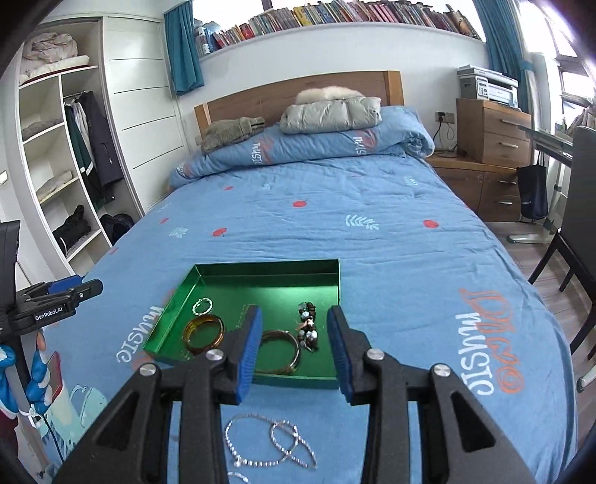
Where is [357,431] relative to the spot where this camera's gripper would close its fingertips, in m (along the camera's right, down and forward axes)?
(0.069, 0.165, 0.060)

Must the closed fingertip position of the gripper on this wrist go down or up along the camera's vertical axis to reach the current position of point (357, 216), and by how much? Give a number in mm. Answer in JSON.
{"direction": "up", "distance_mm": 128}

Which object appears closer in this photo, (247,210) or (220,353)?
(220,353)

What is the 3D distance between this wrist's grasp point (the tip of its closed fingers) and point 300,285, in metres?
0.27

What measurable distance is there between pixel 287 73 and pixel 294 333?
167.6cm

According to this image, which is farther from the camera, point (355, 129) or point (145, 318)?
point (355, 129)

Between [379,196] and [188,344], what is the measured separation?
655 mm

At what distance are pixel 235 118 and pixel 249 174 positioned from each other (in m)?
0.73

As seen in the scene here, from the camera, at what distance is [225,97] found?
55.52 inches

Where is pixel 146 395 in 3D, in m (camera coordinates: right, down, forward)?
(-0.048, 0.046, 0.051)

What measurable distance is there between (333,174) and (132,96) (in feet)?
5.08

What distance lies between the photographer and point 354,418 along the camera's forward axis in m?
0.20

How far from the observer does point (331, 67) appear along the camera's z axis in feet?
3.92

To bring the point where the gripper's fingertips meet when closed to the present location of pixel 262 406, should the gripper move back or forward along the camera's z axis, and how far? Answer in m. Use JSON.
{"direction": "forward", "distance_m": 0.103}

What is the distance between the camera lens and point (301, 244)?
0.52 metres

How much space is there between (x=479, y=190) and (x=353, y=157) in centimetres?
92.7

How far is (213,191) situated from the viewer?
100.6 centimetres

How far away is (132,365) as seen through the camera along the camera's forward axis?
29.1 centimetres

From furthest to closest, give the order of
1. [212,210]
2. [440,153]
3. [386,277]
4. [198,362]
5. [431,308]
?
[440,153], [212,210], [386,277], [431,308], [198,362]

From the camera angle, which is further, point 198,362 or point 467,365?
point 467,365

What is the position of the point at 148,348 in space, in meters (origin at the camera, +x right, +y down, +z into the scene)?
(-0.239, 0.159, 0.292)

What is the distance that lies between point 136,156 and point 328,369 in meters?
1.70

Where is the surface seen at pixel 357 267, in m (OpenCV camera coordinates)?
(0.118, 0.032, 0.420)

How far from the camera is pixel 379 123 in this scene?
993 millimetres

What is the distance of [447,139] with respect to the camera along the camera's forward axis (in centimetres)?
127.2

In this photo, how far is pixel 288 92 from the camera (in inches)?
52.14

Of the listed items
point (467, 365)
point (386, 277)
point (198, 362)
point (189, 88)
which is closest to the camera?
point (198, 362)
